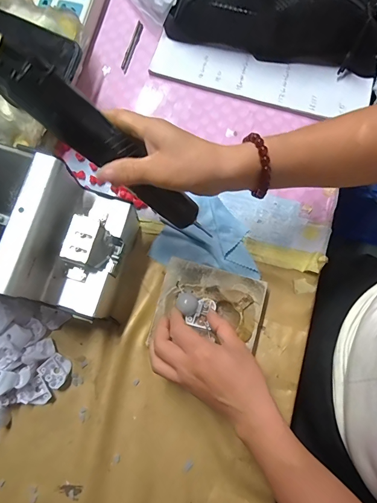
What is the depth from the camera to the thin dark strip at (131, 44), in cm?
46.5
